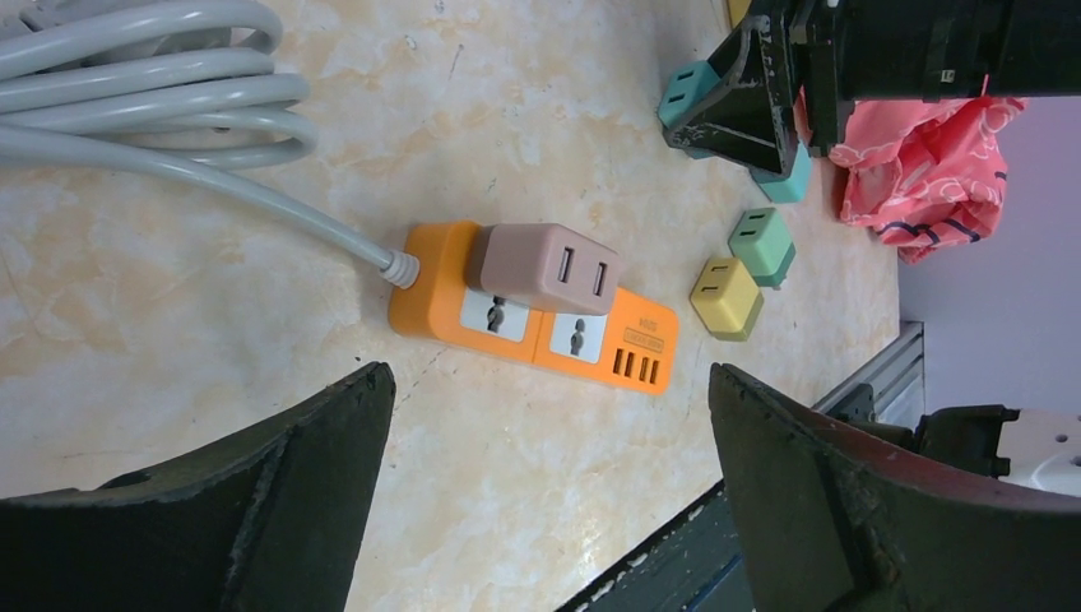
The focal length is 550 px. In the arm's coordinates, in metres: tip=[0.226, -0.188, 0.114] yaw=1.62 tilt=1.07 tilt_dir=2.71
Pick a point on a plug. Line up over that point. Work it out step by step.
Plug: pixel (538, 264)
Going straight down, the gripper lands at: (388, 357)
Error right in the picture ≈ 0.020 m
Error up in the picture ≈ 0.034 m
Picture right, in the arm's axes = (cos(yaw), sin(yaw)) = (cos(1.62), sin(1.62)) = (-0.049, 0.999)
Picture up, in the arm's axes = (-sin(yaw), cos(yaw)) = (-0.999, -0.049)
Move = error right · picture right + error up · picture up = 0.020 · (-0.049, 0.999) + 0.034 · (-0.999, -0.049) = (-0.035, 0.018) m
Goal = tip + move = (0.226, -0.188) + (-0.035, 0.018) = (0.191, -0.170) m
Distance to move = √((-0.035)² + 0.018²) = 0.039 m
Already lined up (within 0.02 m)? 0.039 ≥ 0.02, so no
